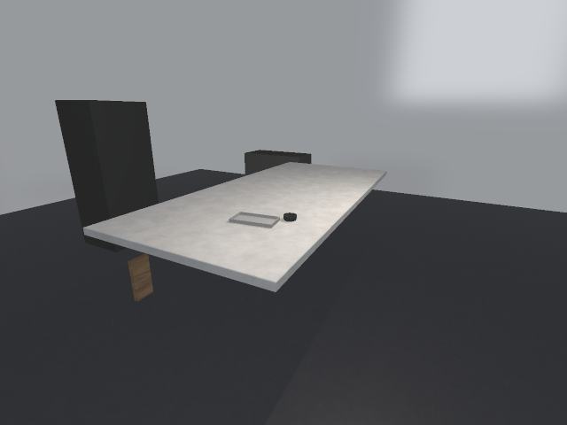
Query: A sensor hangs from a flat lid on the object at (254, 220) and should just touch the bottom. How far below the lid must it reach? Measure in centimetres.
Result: 1
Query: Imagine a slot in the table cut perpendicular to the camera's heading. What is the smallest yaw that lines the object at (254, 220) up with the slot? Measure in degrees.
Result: 20
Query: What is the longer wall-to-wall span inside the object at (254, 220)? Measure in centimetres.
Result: 17
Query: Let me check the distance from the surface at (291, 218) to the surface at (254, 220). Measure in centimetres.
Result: 14
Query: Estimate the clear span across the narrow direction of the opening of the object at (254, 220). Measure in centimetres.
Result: 9
